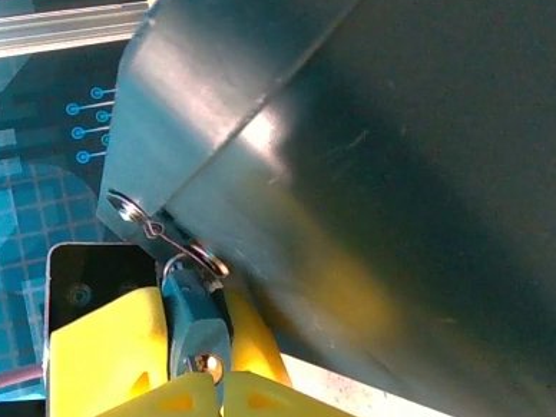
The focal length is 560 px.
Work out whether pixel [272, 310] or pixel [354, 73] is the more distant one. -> The more distant is pixel [272, 310].
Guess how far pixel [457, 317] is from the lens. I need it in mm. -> The depth is 80 millimetres.
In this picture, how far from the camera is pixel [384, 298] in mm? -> I'd say 85 millimetres.
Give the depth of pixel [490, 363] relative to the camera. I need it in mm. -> It's 82 millimetres away.
